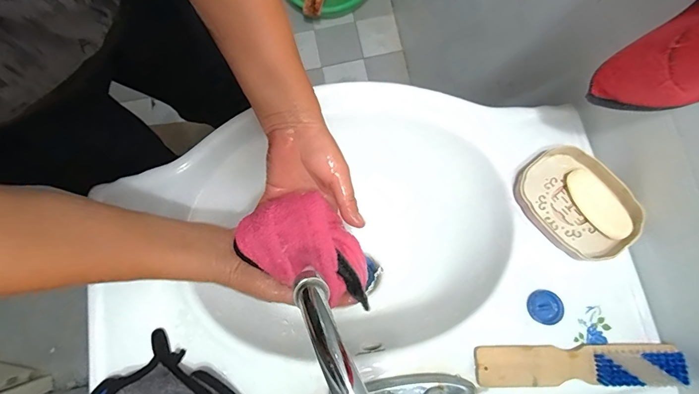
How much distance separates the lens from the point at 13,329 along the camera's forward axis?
1129 millimetres

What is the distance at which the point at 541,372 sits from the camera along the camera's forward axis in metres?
0.401

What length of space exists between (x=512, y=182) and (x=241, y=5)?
0.357 m

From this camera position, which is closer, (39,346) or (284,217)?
(284,217)

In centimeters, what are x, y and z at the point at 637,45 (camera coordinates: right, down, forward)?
(21.5, -11.3, 28.2)

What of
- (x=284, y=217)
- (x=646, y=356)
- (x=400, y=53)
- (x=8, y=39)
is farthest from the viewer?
(x=400, y=53)

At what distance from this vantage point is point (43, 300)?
960mm

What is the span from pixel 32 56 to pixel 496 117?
45.6 centimetres

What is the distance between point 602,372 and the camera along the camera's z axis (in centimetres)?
39.8

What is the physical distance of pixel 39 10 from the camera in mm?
228

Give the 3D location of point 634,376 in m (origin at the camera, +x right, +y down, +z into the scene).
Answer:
(0.291, 0.183, 0.386)

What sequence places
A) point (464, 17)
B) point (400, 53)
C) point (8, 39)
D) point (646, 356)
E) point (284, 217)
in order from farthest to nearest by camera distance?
1. point (400, 53)
2. point (464, 17)
3. point (646, 356)
4. point (284, 217)
5. point (8, 39)

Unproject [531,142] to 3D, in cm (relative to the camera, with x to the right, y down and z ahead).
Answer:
(22.4, -6.8, 46.7)

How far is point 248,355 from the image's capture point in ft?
1.370

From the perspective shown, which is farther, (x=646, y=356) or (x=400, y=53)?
(x=400, y=53)

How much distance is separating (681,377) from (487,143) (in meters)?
0.312

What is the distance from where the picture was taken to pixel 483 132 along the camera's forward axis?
47.4 centimetres

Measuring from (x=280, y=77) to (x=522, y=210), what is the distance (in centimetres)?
31.7

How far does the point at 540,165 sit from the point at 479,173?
70 millimetres

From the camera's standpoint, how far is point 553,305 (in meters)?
0.419

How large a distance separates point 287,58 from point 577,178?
0.358 meters

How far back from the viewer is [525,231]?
451mm

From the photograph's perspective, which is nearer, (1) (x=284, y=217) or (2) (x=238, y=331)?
(1) (x=284, y=217)
